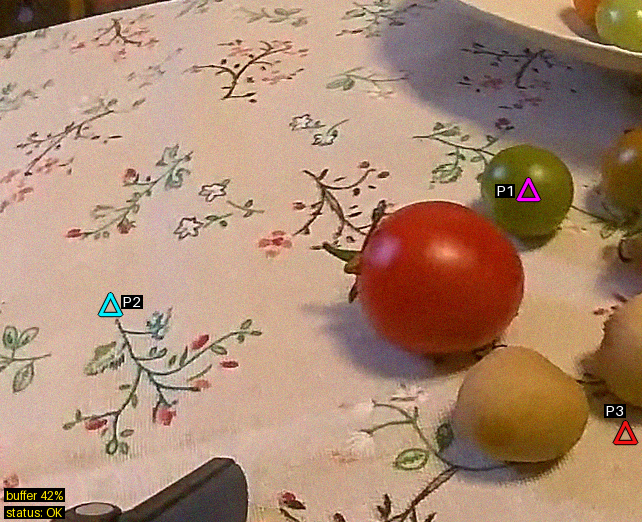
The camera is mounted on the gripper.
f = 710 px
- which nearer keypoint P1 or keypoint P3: keypoint P3
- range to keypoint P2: 20.4 cm
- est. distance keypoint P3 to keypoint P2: 14.7 cm
